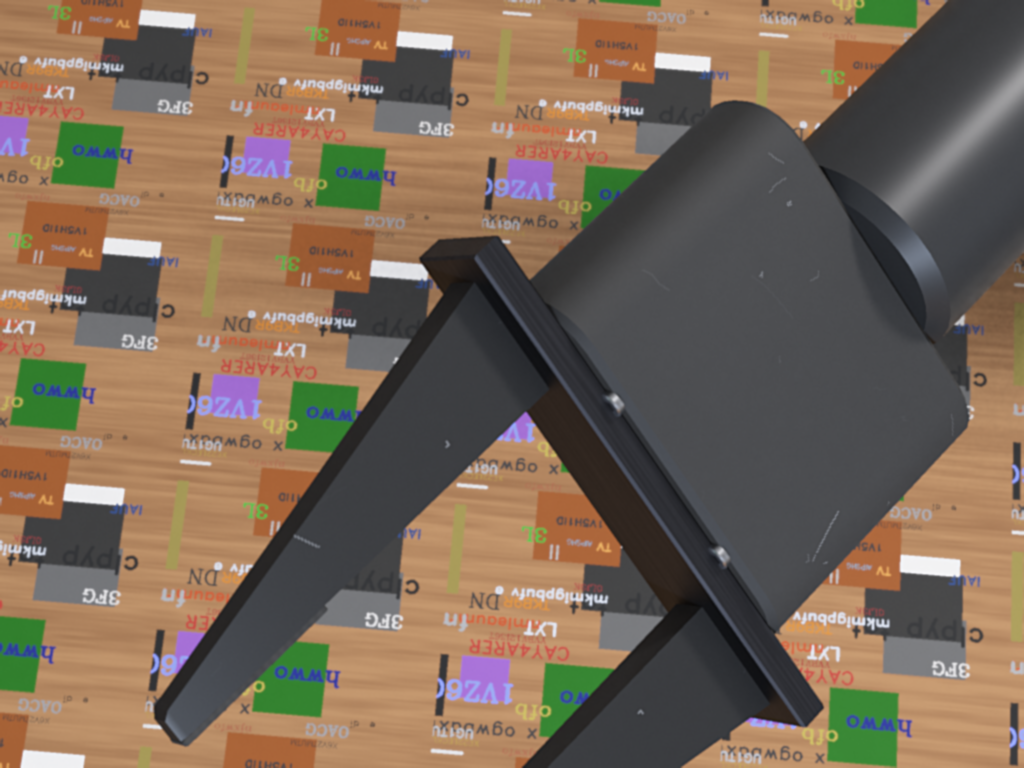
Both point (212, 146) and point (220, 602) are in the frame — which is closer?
point (220, 602)

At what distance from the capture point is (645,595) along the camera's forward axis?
1.65m

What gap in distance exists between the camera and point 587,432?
491 millimetres

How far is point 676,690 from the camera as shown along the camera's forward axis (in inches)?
19.83

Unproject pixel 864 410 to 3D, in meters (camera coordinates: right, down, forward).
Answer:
(0.062, 0.005, 0.513)

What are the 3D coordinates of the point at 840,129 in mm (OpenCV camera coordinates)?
(58, -45, 521)

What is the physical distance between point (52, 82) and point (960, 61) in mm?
1310

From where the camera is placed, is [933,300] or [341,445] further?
[933,300]

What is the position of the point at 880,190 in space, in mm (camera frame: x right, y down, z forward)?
(64, -34, 509)

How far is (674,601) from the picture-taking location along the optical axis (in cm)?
51.3

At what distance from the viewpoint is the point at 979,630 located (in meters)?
1.64

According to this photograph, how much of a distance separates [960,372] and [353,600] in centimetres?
38.0

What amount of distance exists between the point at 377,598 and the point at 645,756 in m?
1.15

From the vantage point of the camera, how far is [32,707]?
161.1cm

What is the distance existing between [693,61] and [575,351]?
4.356 ft

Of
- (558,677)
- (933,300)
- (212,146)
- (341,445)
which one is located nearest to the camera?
(341,445)

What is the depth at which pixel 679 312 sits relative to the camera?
493mm

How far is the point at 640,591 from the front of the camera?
164.8 centimetres

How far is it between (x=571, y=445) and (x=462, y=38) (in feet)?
4.33

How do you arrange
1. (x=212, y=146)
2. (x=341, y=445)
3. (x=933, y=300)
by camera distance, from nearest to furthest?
(x=341, y=445)
(x=933, y=300)
(x=212, y=146)

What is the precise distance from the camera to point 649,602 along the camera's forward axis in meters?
1.65

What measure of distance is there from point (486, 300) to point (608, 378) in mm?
24
